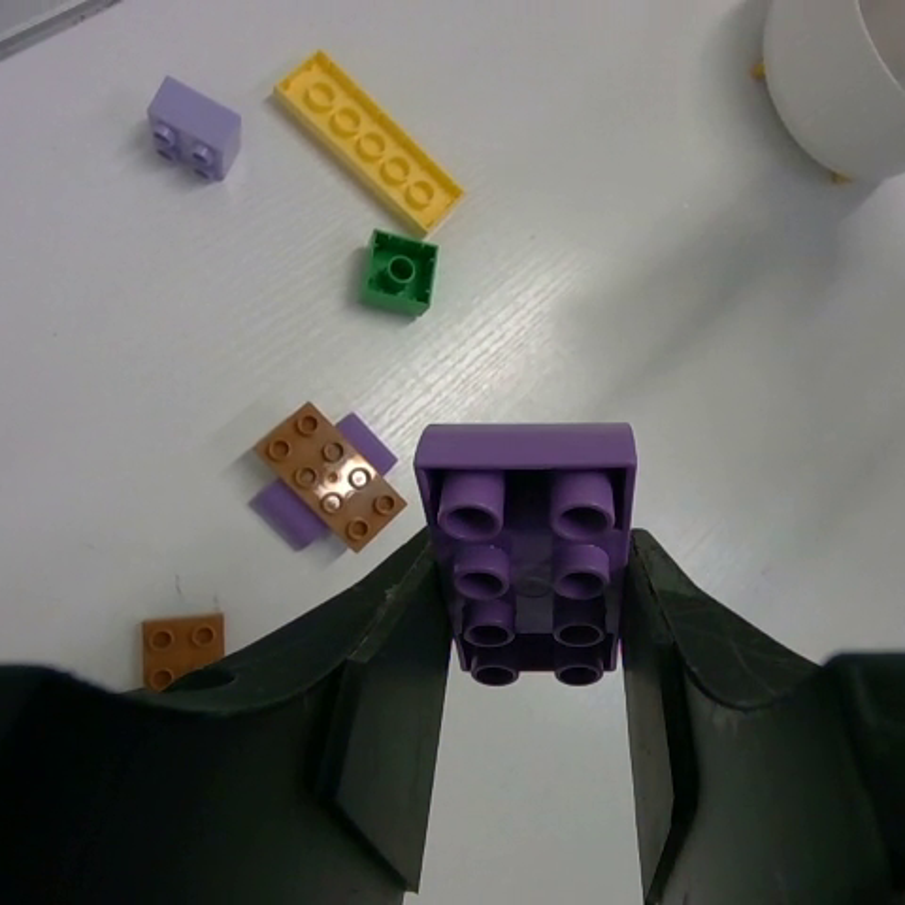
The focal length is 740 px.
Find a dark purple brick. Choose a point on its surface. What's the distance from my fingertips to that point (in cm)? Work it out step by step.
Where the fingertips would meet: at (534, 543), depth ≈ 14.9 cm
Dark purple brick: at (525, 538), depth ≈ 11.5 cm
Forward = object depth − fingertip depth = 11.5 − 14.9 = -3.4 cm
Right of the fingertips ≈ 0.0 cm
Down from the fingertips ≈ -0.5 cm
Straight-line distance = √(forward² + right² + down²) = √((-3.4)² + 0.0² + (-0.5)²) = 3.4 cm
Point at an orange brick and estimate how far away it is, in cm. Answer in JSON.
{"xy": [181, 651], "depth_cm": 30.9}
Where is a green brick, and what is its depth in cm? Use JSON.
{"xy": [402, 272], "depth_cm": 35.7}
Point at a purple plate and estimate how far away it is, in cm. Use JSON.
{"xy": [293, 515], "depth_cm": 32.8}
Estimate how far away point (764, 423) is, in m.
0.452
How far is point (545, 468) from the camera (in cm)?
10.4
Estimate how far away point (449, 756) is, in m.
0.360
